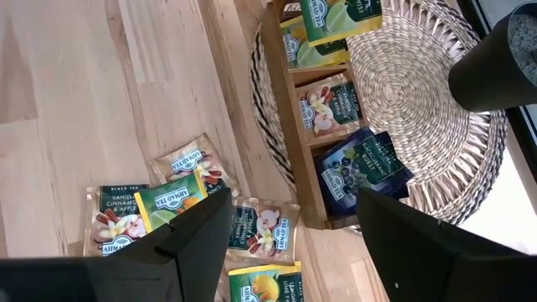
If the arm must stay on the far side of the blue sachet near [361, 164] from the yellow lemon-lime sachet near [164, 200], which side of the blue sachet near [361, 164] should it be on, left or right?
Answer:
Right
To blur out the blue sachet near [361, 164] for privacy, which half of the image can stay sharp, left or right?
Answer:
Left
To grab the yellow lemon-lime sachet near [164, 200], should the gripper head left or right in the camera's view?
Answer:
Left
